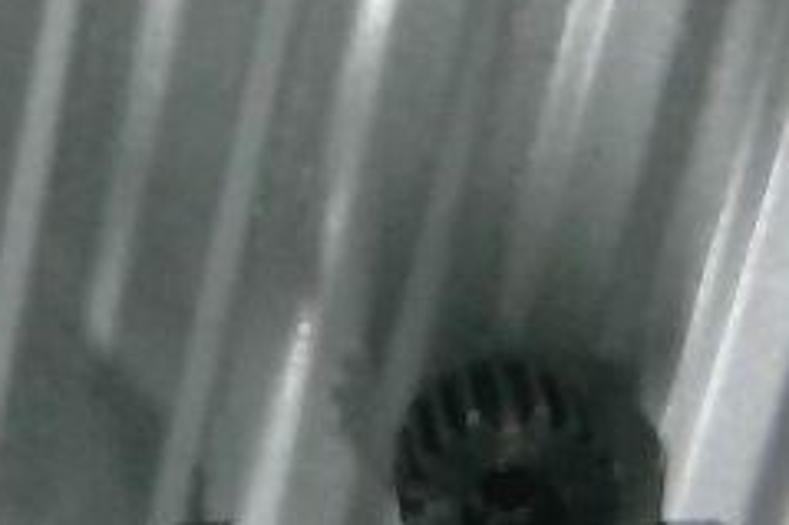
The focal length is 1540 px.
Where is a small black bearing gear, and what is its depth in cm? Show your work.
Pixel: (503, 460)
Edges: (402, 503), (608, 457)
Size in pixels = √((608 − 402)² + (503 − 457)²) = 211 px
Physical size ≈ 2.0 cm
Distance = focal length × physical size / size in pixels = 1540 × 2.0 / 211 = 14.6 cm
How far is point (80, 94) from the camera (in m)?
0.149
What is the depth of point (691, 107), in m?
0.149
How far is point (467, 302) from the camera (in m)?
0.154
